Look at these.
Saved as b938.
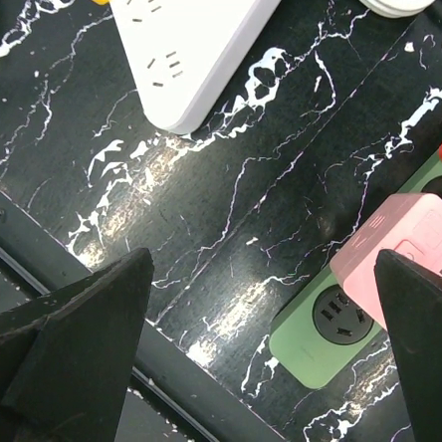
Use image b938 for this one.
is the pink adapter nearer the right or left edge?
right

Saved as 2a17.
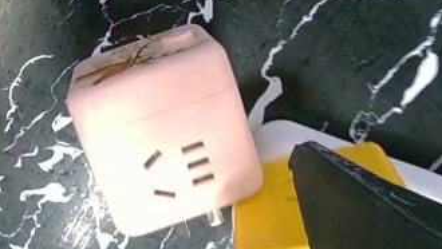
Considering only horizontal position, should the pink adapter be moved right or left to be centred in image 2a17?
right

